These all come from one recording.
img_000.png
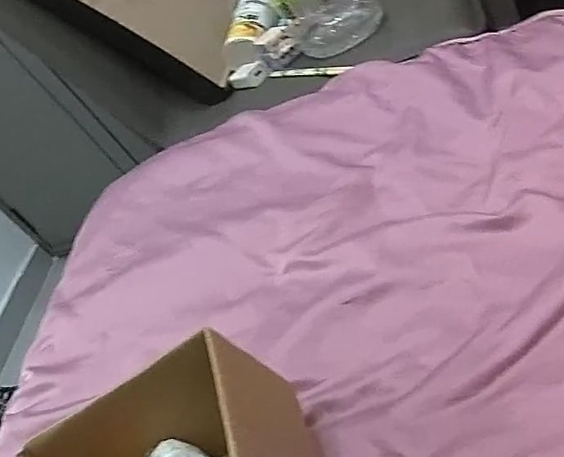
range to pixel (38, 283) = 166.8 cm
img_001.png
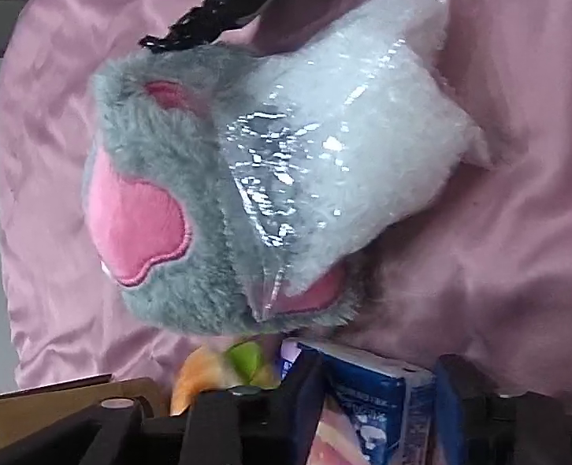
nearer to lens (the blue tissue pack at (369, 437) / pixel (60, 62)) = The blue tissue pack at (369, 437)
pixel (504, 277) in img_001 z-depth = 13.1 cm
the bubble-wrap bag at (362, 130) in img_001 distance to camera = 13.1 cm
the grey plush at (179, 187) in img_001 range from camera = 14.8 cm
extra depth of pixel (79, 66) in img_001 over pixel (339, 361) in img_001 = 22.6 cm
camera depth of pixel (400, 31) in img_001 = 12.8 cm
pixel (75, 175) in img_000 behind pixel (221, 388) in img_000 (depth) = 123.7 cm
